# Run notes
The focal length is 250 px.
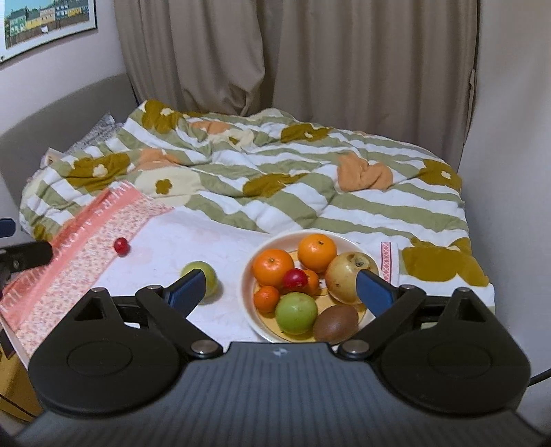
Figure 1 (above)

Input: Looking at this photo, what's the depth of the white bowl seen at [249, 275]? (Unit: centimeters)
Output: 35.4 cm
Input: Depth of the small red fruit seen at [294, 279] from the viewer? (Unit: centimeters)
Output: 30.9 cm
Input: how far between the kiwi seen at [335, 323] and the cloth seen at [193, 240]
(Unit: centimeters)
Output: 29.0 cm
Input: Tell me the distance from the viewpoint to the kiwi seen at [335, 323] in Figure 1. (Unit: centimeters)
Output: 26.5 cm
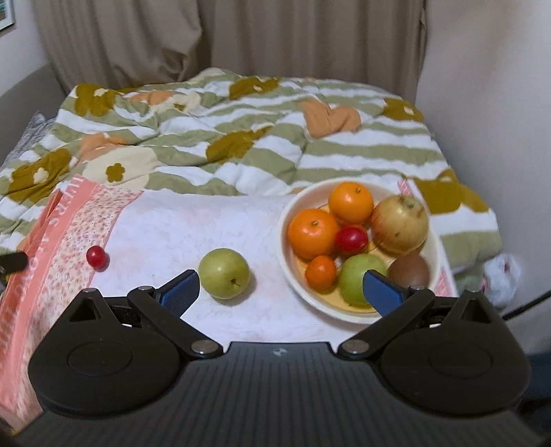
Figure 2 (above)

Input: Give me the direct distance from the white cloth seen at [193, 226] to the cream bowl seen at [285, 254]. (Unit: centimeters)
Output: 14.0 cm
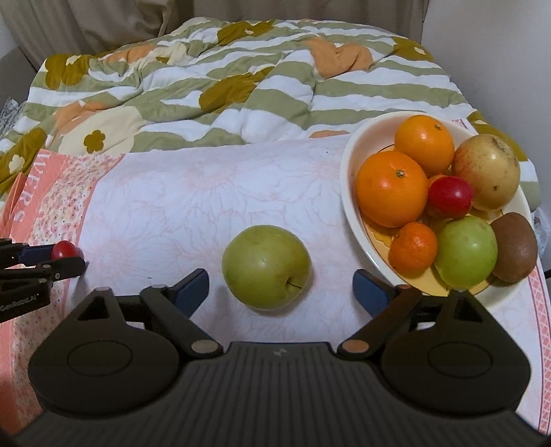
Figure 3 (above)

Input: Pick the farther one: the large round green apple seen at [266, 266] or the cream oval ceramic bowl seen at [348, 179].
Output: The cream oval ceramic bowl
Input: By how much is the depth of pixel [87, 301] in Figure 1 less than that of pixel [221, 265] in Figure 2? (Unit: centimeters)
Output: 17.9 cm
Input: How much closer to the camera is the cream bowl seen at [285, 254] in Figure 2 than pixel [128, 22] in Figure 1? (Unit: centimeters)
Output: 87.8 cm
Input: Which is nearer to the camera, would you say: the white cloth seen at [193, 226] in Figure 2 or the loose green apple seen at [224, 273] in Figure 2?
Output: The loose green apple
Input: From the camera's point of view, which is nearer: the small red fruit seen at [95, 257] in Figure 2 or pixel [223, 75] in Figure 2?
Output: The small red fruit seen at [95, 257] in Figure 2
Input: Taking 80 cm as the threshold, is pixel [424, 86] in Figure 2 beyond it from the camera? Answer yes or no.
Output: Yes
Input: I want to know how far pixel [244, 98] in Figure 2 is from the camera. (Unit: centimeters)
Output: 98.6 cm
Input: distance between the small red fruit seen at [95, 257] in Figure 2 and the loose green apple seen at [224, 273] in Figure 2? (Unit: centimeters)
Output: 19.6 cm
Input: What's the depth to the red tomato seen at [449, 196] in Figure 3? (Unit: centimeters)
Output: 14.8 cm
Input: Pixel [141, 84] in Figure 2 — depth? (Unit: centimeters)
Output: 114.2 cm
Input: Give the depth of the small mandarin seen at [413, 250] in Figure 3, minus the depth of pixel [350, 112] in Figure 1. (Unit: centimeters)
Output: -117.0 cm
